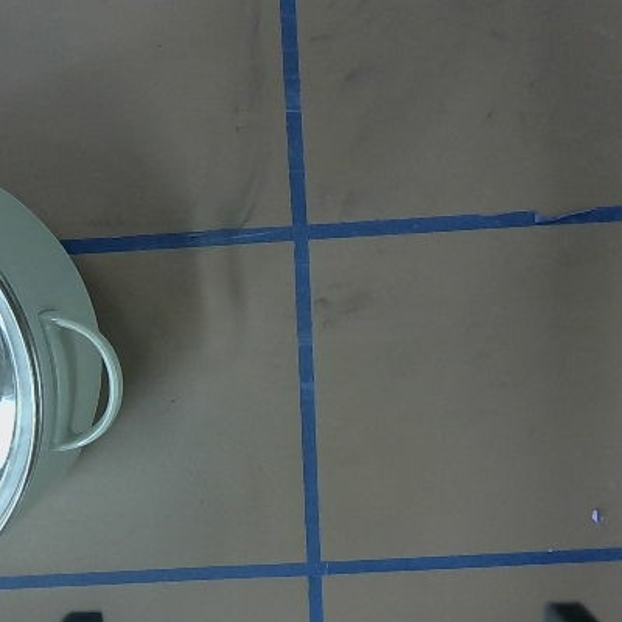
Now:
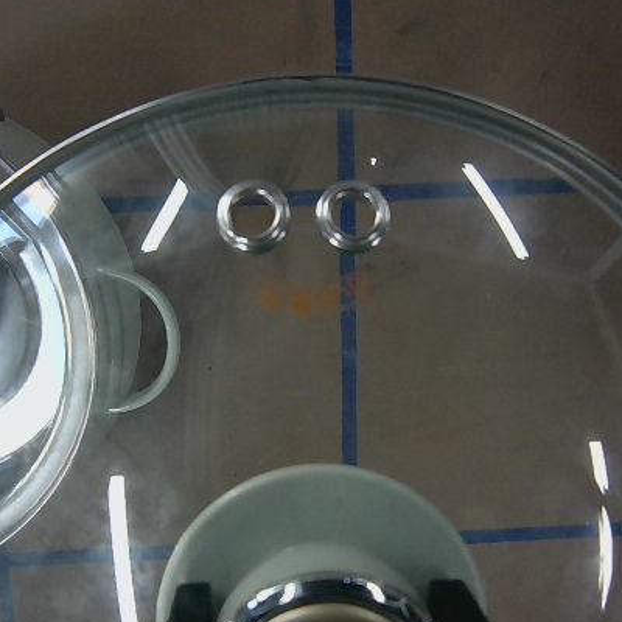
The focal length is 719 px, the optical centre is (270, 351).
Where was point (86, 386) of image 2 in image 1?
[32, 427]
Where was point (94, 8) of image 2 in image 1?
[56, 66]
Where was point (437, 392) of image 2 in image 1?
[393, 423]
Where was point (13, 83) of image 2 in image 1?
out of view
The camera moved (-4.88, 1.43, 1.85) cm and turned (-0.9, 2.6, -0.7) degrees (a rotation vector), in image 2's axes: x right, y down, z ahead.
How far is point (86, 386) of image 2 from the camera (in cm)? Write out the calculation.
Same point in image 1: (32, 427)
Lens distortion: small
Corrected for the turn = (32, 427) rotated by (0.9, -2.6, 0.7) degrees = (-5, 414)
Disparity in x = -5 - 86 = -91 px
Pixels from centre = -5 - 270 = -275 px
Depth = (focal length × move right - pixels from centre × move ahead) / disparity = (719 × (-4.88) - (-275) × 1.85) / (-91) = (-3508.72 - (-508.75)) / (-91) = -2999.97 / (-91) = 33.0 cm
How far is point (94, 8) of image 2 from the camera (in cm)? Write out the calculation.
Same point in image 1: (56, 66)
Lens distortion: small
Corrected for the turn = (56, 66) rotated by (0.9, -2.6, 0.7) degrees = (22, 46)
Disparity in x = 22 - 94 = -72 px
Pixels from centre = 22 - 270 = -248 px
Depth = (focal length × move right - pixels from centre × move ahead) / disparity = (719 × (-4.88) - (-248) × 1.85) / (-72) = (-3508.72 - (-458.8)) / (-72) = -3049.92 / (-72) = 42.4 cm
